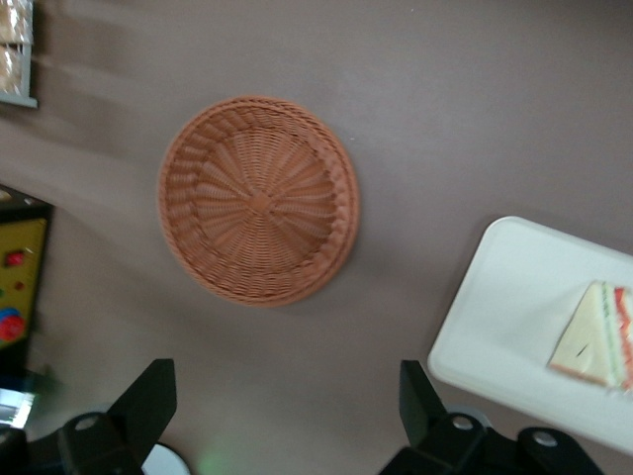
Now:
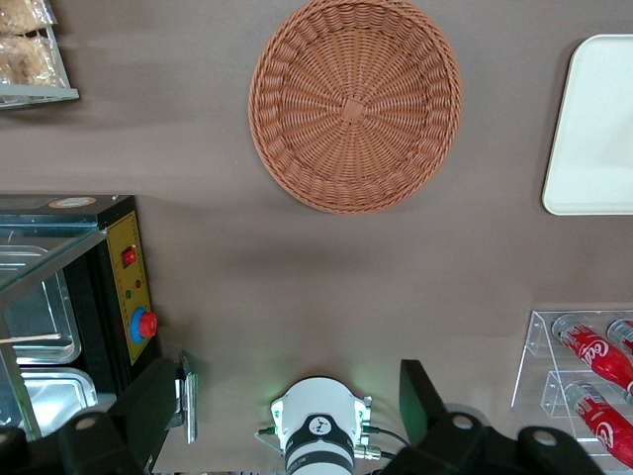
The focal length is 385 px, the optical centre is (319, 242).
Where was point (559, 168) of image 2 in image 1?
[454, 332]
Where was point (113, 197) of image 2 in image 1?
[27, 200]
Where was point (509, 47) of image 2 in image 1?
[428, 198]
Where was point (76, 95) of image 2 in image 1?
[34, 105]
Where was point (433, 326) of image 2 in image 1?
[290, 441]
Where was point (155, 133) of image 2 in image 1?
[90, 159]
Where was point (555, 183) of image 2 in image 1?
[447, 345]
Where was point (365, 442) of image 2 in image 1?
out of view
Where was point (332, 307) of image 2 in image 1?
[197, 380]
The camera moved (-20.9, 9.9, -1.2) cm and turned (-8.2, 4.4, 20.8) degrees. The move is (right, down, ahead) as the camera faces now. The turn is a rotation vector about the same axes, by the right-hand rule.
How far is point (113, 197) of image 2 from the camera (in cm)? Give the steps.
In image 1: (27, 200)
Lens distortion: small
Corrected for the turn = (27, 200) rotated by (8.2, -4.4, -20.8) degrees = (-30, 261)
Parallax in x = -30 − 113 = -143 px
Pixels from centre = -30 − 319 = -349 px
Depth = (focal length × move right − pixels from centre × move ahead) / parallax = (385 × (-20.9) − (-349) × (-1.2)) / (-143) = (-8046.5 − 418.8) / (-143) = -8465.3 / (-143) = 59.2 cm
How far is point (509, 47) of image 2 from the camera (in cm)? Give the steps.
In image 1: (428, 198)
Lens distortion: small
Corrected for the turn = (428, 198) rotated by (8.2, -4.4, -20.8) degrees = (367, 112)
Parallax in x = 367 − 509 = -142 px
Pixels from centre = 367 − 319 = 48 px
Depth = (focal length × move right − pixels from centre × move ahead) / parallax = (385 × (-20.9) − 48 × (-1.2)) / (-142) = (-8046.5 − (-57.6)) / (-142) = -7988.9 / (-142) = 56.3 cm
